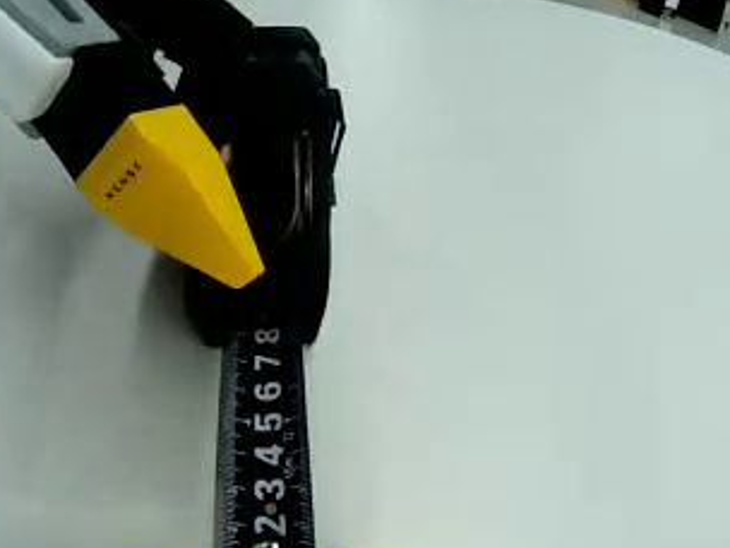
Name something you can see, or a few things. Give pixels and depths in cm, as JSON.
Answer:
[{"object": "blade", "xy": [262, 438], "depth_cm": 12.4}, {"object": "case", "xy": [286, 140], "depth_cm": 13.0}]

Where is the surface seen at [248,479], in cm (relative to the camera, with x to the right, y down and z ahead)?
(-2.7, 5.1, 11.6)

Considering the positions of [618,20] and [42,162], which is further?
[618,20]

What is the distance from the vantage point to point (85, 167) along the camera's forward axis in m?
0.102

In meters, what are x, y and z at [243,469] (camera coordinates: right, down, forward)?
(-0.029, 0.049, 0.117)

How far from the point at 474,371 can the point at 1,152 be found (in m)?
0.277

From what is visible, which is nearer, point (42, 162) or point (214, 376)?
point (214, 376)

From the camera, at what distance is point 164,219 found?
110mm

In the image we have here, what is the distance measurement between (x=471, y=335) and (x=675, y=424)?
3.48 inches

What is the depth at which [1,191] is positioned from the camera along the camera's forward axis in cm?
21.4

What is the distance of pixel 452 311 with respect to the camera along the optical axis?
0.183 metres

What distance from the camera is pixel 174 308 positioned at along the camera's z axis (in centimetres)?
17.2

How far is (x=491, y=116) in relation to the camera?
0.923 feet

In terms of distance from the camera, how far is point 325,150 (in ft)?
0.444

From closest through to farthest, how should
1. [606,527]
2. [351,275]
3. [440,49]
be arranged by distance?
[606,527] < [351,275] < [440,49]

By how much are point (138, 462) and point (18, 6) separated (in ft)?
0.423

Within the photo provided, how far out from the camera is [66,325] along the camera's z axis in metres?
0.163

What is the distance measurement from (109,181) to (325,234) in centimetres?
6.2
